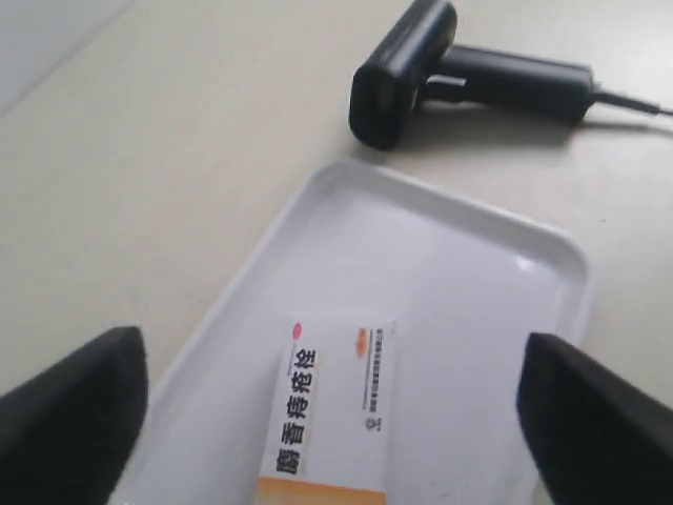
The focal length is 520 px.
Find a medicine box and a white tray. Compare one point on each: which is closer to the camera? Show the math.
Medicine box: at (331, 411), depth ≈ 23.7 cm
White tray: at (463, 285), depth ≈ 31.2 cm
Depths: 23.7 < 31.2
Closer: medicine box
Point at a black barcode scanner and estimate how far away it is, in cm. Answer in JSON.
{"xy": [421, 68], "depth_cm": 33.1}
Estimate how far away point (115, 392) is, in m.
0.103
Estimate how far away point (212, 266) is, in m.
0.338
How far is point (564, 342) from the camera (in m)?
0.112
